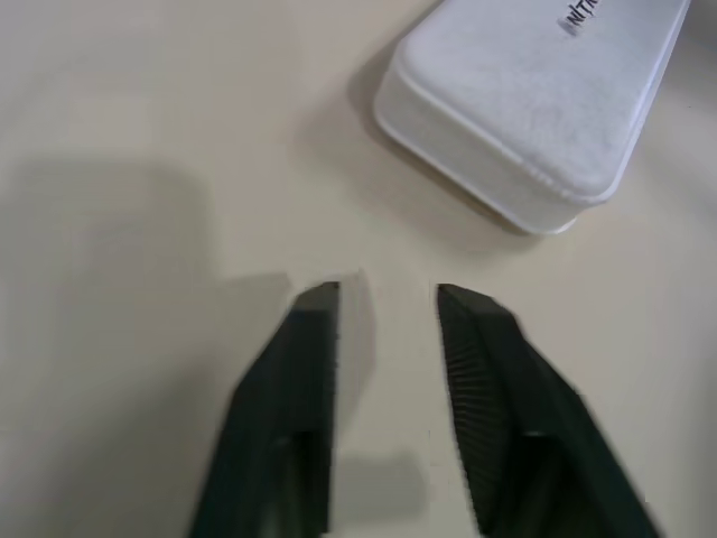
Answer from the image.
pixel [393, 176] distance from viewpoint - 0.15 m.
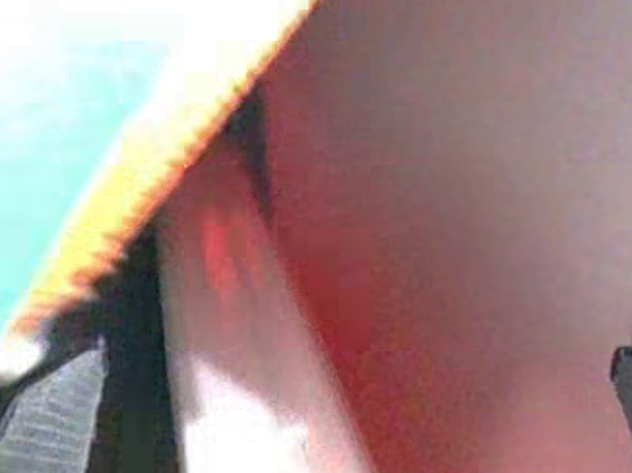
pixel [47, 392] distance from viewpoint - 0.08 m.
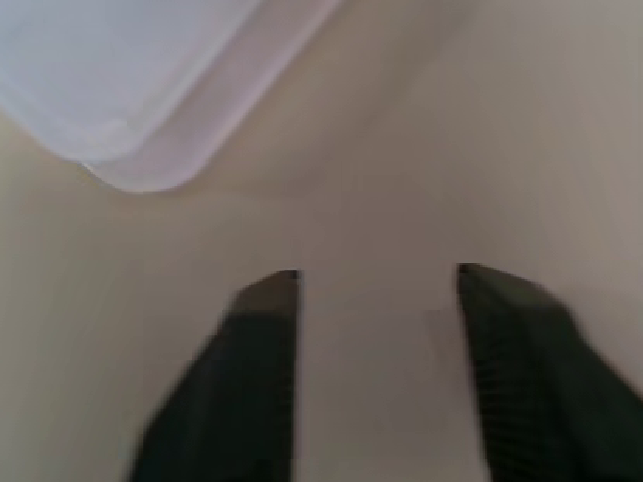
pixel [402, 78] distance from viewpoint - 0.13 m.
